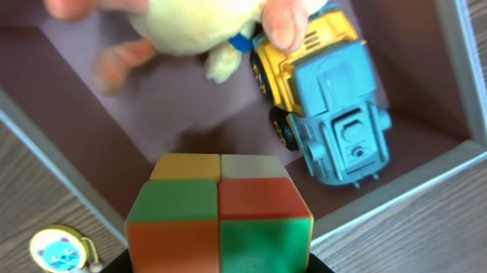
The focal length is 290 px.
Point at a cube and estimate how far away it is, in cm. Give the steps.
Location: (173, 235)
Edges: (127, 237), (218, 235)
Span in the image = √((218 − 127)² + (237 − 235)²) = 91 px
True span ≈ 2.3 cm
Distance from the camera = focal length × true span / span in the image = 290 × 2.3 / 91 = 7.3 cm
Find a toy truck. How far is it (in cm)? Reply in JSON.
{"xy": [331, 123], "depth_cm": 16.0}
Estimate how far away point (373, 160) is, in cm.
16.9
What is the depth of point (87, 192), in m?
0.15
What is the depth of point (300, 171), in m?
0.23
